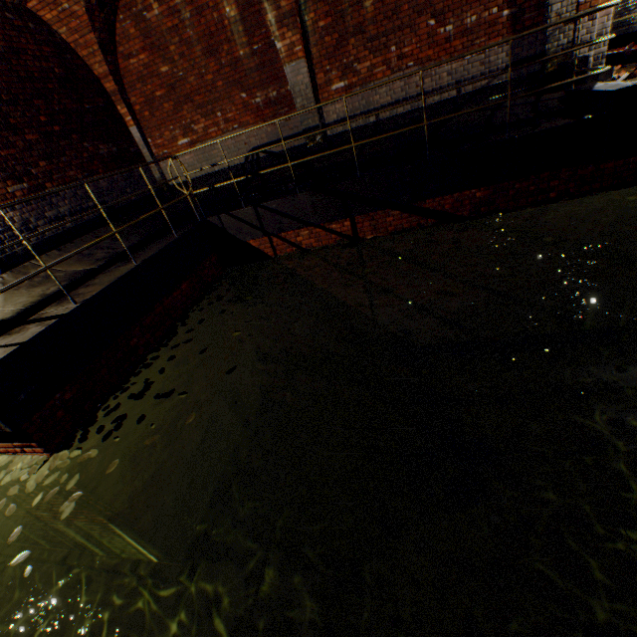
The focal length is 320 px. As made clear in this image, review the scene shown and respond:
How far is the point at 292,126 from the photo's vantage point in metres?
7.76

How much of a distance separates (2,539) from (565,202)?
12.7 meters

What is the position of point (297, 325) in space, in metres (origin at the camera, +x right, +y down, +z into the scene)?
(-0.56, 0.20, 8.39)

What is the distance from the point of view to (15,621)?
5777 mm

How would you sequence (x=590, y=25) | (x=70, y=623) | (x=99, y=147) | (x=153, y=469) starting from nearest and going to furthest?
(x=153, y=469) < (x=70, y=623) < (x=590, y=25) < (x=99, y=147)

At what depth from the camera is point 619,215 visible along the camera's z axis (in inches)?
222

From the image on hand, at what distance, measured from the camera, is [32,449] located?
3.73 m

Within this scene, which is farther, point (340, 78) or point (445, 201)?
point (340, 78)

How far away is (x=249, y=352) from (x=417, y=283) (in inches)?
175

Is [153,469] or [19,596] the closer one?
[153,469]

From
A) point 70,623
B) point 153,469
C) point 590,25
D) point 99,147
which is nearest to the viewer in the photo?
point 153,469

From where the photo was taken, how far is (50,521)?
5.25 metres

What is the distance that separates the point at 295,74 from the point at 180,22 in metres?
2.76

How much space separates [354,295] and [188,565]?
5963 millimetres

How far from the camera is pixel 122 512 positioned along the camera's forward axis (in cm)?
445

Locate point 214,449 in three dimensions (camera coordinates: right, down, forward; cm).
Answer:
(-210, 265, 644)

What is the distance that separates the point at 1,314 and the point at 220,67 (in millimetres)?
6772

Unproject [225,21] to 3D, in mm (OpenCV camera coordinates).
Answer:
(-2001, -6388, 6848)

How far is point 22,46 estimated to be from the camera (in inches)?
239

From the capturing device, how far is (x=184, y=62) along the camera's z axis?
7402 millimetres

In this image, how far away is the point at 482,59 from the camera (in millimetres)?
6457

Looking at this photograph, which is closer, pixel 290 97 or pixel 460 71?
pixel 460 71

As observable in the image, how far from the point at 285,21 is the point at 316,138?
217cm
